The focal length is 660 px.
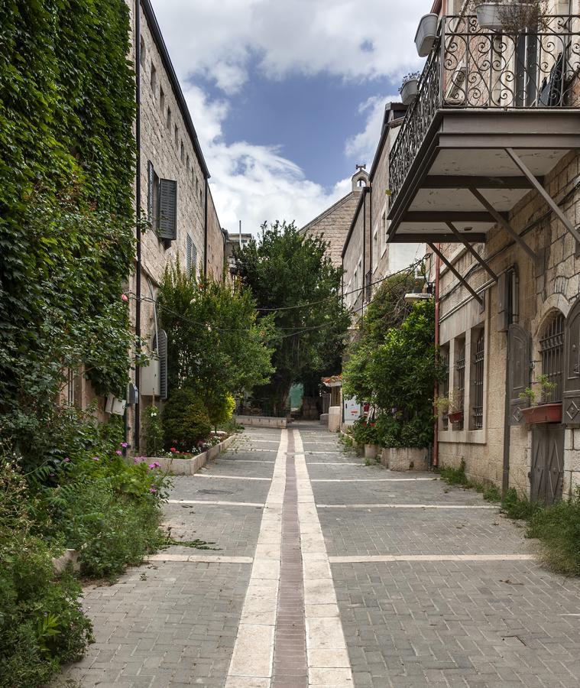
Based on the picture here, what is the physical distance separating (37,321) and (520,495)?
654 cm

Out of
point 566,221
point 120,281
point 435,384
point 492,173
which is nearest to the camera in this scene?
point 566,221

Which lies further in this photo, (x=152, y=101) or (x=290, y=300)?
(x=290, y=300)

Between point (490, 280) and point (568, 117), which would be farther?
point (490, 280)

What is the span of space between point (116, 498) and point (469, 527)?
4.04 meters

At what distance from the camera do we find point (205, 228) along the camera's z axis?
25.1m

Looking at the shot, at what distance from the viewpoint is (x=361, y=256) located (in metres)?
29.9

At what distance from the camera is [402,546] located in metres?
6.78

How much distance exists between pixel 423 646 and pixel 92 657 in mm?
1980

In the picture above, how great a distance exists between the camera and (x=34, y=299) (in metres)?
6.48

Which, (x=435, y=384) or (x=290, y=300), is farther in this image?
(x=290, y=300)

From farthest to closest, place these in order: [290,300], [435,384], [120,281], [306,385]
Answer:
[306,385]
[290,300]
[435,384]
[120,281]

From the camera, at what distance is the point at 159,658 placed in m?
3.81

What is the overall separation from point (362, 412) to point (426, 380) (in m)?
9.25

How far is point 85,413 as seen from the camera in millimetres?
6465

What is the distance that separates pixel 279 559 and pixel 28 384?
9.25 feet

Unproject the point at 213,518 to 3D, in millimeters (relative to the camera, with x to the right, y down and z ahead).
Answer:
(-954, 2179, 8219)

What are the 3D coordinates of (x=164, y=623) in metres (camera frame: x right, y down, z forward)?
(-0.84, 1.87, 4.40)

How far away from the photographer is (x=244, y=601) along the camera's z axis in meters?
4.95

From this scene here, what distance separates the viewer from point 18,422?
5.66 meters

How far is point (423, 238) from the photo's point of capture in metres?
11.6

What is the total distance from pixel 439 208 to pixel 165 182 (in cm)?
747

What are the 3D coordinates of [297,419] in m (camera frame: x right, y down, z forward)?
(0.54, 5.33, 46.62)
